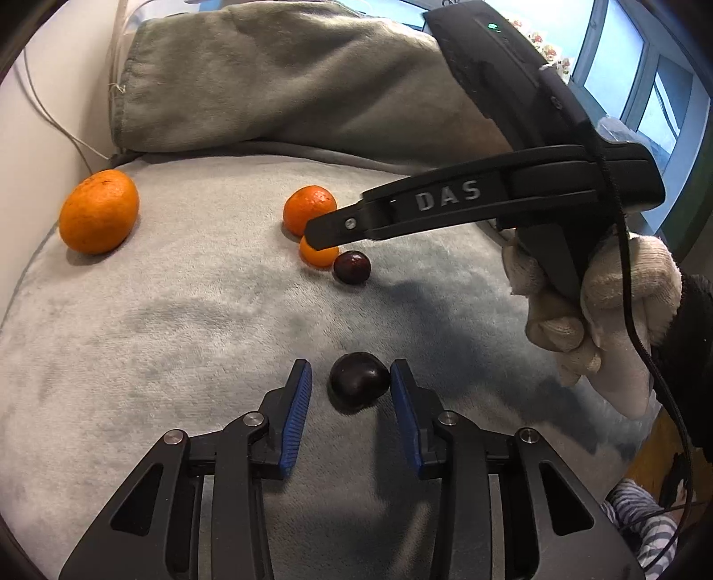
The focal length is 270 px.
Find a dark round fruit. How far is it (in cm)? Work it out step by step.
Pixel: (360, 379)
Edge pixels: (352, 352), (365, 406)
Apparent size = √((365 − 352)² + (406 − 352)²) = 56 px
Actual size ≈ 2.6 cm
Distance from the camera = focal length × actual size ÷ apparent size = 270 × 2.6 ÷ 56 = 12.5 cm
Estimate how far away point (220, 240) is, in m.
0.176
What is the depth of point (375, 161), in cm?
32.7
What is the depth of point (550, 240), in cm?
9.6
